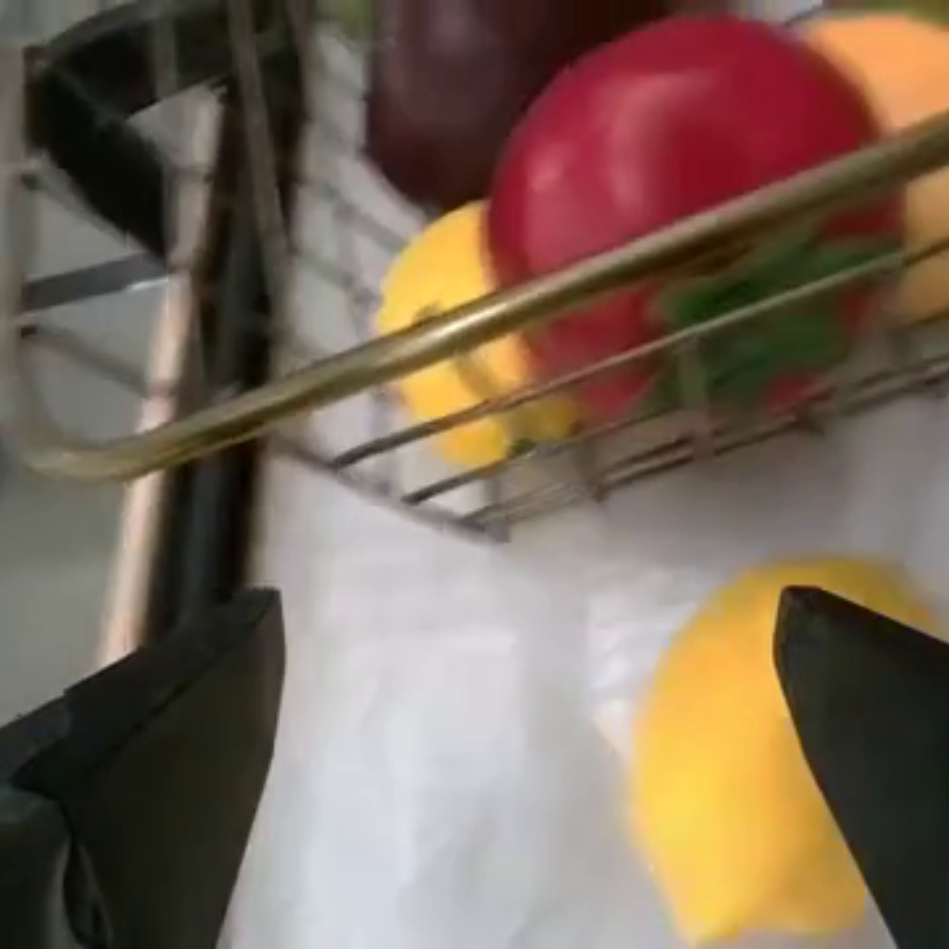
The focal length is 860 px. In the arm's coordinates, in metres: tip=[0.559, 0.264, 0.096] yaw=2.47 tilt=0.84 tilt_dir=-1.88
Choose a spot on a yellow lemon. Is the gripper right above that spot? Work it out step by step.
Yellow lemon: at (757, 752)
Spot straight below the gripper: (647, 723)
Gap right in the image ≈ 0.024 m
Gap up in the image ≈ -0.012 m
Image right, in the arm's axes = (cos(yaw), sin(yaw)) = (cos(2.47), sin(2.47)) = (-0.783, 0.622)
Image up, in the arm's axes = (-sin(yaw), cos(yaw)) = (-0.622, -0.783)
Move = gap right × image right + gap up × image up = 0.024 × (-0.783, 0.622) + (-0.012) × (-0.622, -0.783) = (-0.011, 0.024) m
Target = tip + move = (0.559, 0.264) + (-0.011, 0.024) = (0.548, 0.288) m
Length of the move = √((-0.011)² + 0.024²) = 0.026 m
Lined up (within 0.02 m)? 0.026 ≥ 0.02, so no
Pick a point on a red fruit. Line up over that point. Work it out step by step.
Red fruit: at (681, 159)
Spot straight below the gripper: (647, 723)
Gap right in the image ≈ 0.027 m
Gap up in the image ≈ 0.061 m
Image right, in the arm's axes = (cos(yaw), sin(yaw)) = (cos(2.47), sin(2.47)) = (-0.783, 0.622)
Image up, in the arm's axes = (-sin(yaw), cos(yaw)) = (-0.622, -0.783)
Move = gap right × image right + gap up × image up = 0.027 × (-0.783, 0.622) + 0.061 × (-0.622, -0.783) = (-0.059, -0.031) m
Target = tip + move = (0.559, 0.264) + (-0.059, -0.031) = (0.500, 0.233) m
Length of the move = √((-0.059)² + (-0.031)²) = 0.067 m
Already lined up (within 0.02 m)? 0.067 ≥ 0.02, so no
